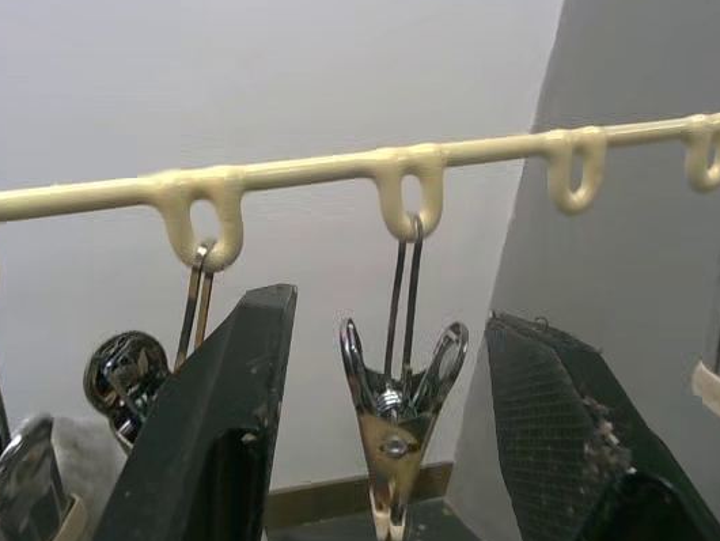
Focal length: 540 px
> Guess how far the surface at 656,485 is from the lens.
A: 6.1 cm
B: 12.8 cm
A: 6.1 cm
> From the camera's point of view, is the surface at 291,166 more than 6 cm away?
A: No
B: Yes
B: Yes
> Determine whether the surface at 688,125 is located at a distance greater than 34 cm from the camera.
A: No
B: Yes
A: No
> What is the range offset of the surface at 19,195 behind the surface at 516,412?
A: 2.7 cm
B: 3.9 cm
A: 2.7 cm
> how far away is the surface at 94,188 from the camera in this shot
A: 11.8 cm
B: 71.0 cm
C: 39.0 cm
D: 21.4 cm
A: 11.8 cm
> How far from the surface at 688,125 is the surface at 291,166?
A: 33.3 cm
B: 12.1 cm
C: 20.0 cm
B: 12.1 cm
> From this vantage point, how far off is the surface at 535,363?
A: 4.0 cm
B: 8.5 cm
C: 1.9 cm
B: 8.5 cm
